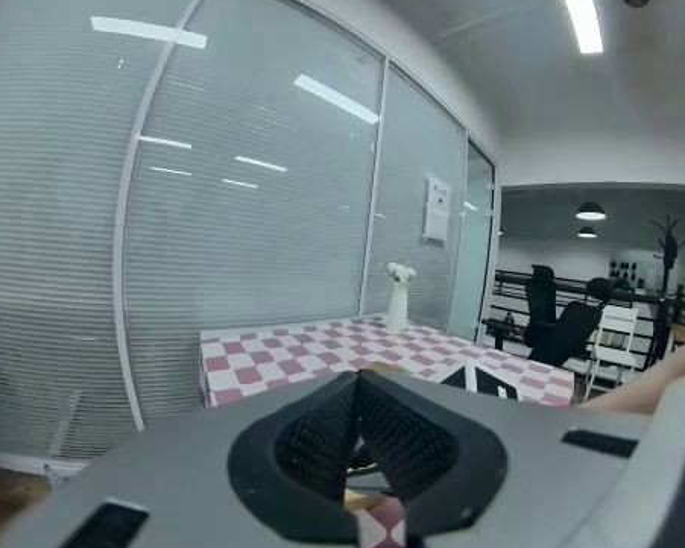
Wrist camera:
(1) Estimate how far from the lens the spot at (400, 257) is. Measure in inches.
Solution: Somewhere near 54.1 inches.
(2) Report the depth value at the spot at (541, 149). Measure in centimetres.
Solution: The camera is 181.6 centimetres from the spot at (541, 149).
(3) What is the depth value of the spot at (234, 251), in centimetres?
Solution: I'd estimate 82.4 centimetres.
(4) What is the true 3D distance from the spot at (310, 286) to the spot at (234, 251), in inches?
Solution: About 14.5 inches.
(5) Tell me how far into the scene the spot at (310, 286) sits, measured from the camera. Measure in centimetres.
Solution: The camera is 103.9 centimetres from the spot at (310, 286).
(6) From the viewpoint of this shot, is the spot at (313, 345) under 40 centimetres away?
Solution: No
